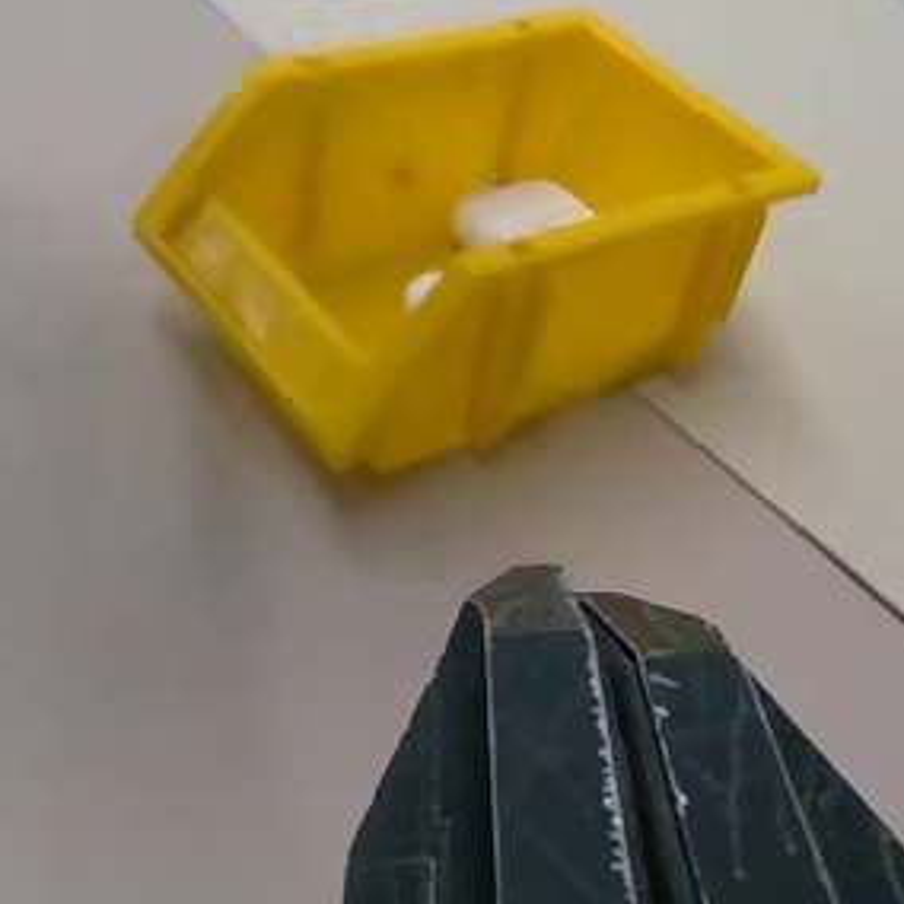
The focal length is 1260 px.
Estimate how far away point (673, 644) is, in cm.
7.6
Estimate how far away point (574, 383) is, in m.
0.380
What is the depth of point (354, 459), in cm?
35.1
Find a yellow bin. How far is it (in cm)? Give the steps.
Location: (310, 198)
Endpoints: (260, 68), (643, 375)
Apparent size = √((643 − 260)² + (375 − 68)²) = 491 px
True size ≈ 14.7 cm
Depth = focal length × true size ÷ apparent size = 1260 × 14.7 ÷ 491 = 37.7 cm
